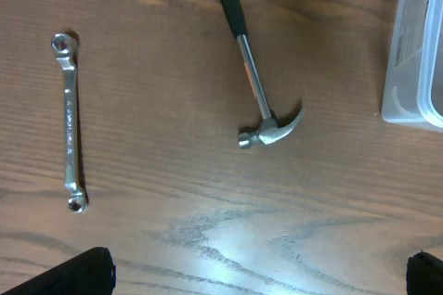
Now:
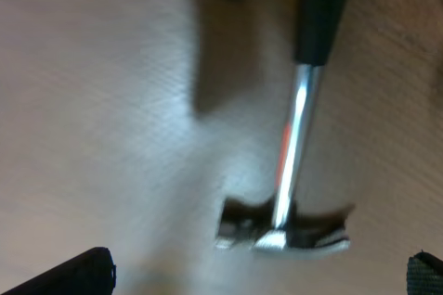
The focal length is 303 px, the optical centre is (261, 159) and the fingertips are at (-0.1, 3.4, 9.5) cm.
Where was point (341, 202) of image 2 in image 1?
[294, 100]
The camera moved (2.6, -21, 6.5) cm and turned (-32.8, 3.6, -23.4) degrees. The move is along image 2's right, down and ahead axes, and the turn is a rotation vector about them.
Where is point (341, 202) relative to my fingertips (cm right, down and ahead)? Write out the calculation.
In image 1: (294, 100)
Lens distortion: small
Without the rotation = (294, 100) rotated by (32.8, -3.6, 23.4) degrees = (353, -100)
Parallax in y = -100 - 202 = -302 px
Pixels from centre = -100 - 159 = -259 px
Depth = (focal length * move down - pixels from centre * move ahead) / parallax = (303 * (-21) - (-259) * 6.5) / (-302) = (-6363 - (-1683.5)) / (-302) = -4679.5 / (-302) = 15.5 cm
Right of the camera = (x - centre x) * depth / focal length = (341 - 261) * 15.5 / 303 = 4.1 cm
Down from the camera = (y - centre y) * depth / focal length = (202 - 159) * 15.5 / 303 = 2.2 cm
Offset = (right, down, depth) - fingertips = (4.1, 2.2, 15.5) - (-0.1, 3.4, 9.5) = (4.2, -1.2, 6.0) cm
Would closing now pinch that exact spot? no
